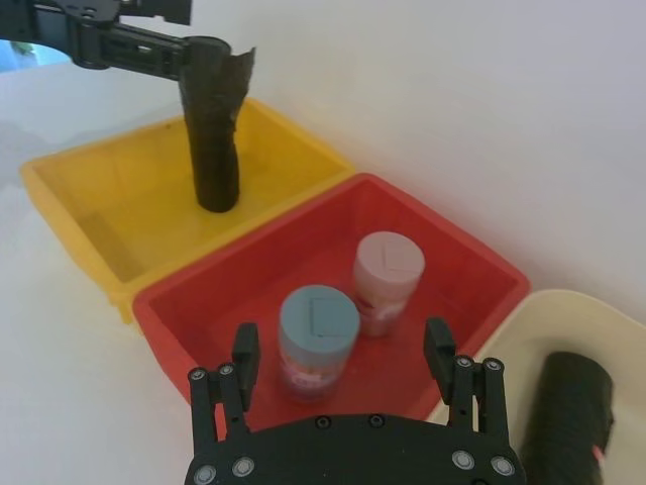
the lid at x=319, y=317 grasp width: 4.9 cm
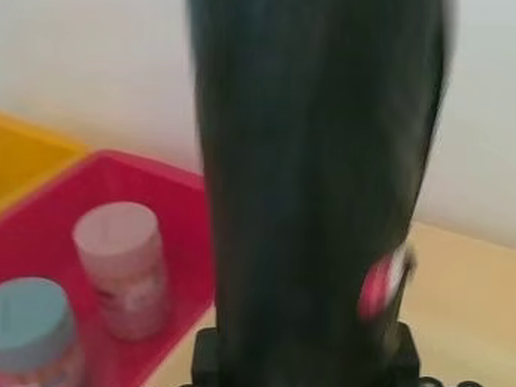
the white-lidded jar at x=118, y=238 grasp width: 4.4 cm
